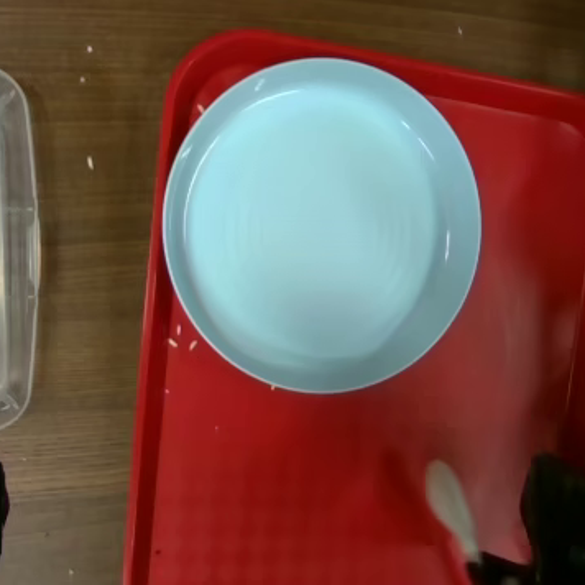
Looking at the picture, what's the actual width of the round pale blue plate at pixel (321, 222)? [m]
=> roughly 0.188 m
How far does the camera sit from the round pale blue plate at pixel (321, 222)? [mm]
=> About 316 mm from the camera.
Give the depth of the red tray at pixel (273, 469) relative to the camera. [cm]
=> 32.3 cm from the camera.
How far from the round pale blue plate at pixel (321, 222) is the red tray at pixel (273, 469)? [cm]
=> 15.1 cm
